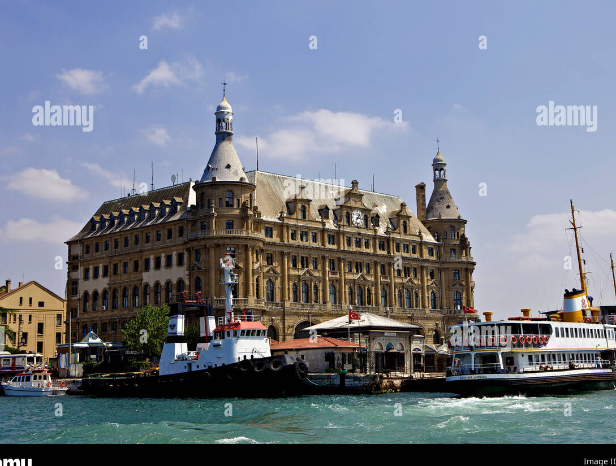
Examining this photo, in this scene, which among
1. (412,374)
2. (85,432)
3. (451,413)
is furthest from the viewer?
(412,374)

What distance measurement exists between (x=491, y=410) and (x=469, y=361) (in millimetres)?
17744

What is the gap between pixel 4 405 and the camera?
60693mm

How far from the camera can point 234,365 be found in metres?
59.1

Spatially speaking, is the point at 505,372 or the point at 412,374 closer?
the point at 505,372

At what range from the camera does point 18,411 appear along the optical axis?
53597 millimetres

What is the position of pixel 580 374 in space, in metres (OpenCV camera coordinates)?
(23.23, 12.08, 61.58)

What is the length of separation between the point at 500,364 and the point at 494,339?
6.72 feet

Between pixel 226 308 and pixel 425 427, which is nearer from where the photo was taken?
pixel 425 427

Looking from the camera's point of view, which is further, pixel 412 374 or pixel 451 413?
pixel 412 374

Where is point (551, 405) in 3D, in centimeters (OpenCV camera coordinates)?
(1572, 1115, 4668)

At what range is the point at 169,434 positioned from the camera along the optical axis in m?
31.1

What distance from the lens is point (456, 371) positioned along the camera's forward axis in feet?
197

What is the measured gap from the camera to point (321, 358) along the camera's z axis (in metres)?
74.1

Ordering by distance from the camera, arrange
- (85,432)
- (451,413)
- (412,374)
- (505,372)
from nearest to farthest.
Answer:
(85,432), (451,413), (505,372), (412,374)

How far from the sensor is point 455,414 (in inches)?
1556

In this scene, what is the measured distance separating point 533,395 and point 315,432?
30513 mm

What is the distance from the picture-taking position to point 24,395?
242 feet

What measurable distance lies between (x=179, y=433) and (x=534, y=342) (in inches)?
1471

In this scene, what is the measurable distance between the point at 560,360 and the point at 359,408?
982 inches

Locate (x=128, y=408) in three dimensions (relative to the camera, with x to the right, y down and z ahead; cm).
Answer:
(-1268, 1240, 5132)

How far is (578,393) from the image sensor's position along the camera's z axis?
194 feet
